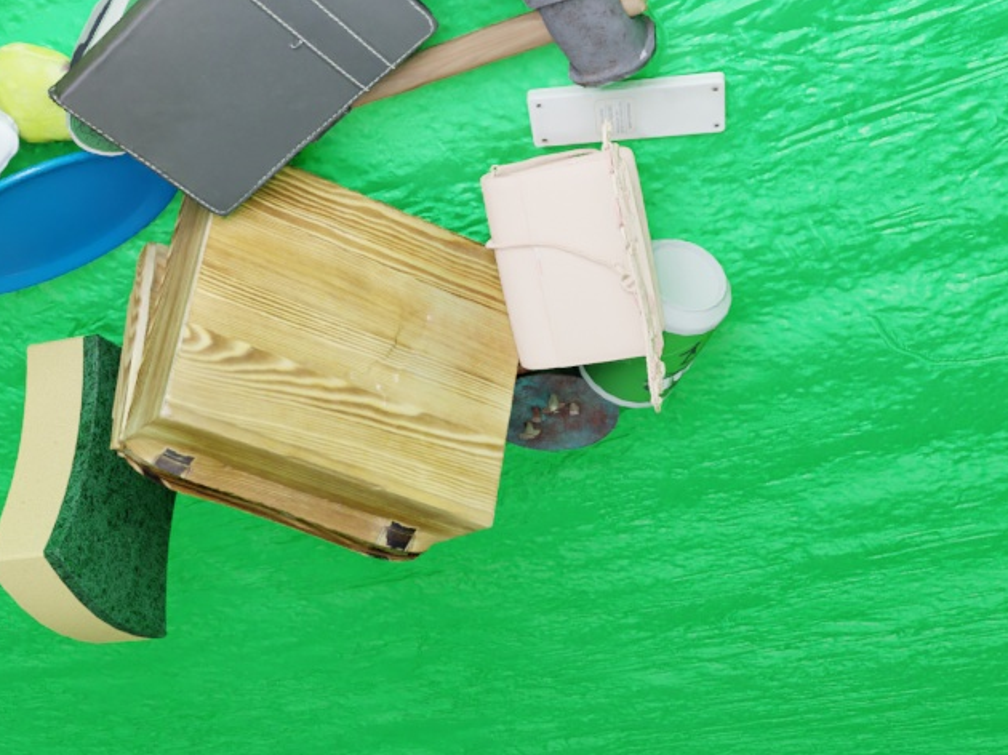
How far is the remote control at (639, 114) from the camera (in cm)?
105.0
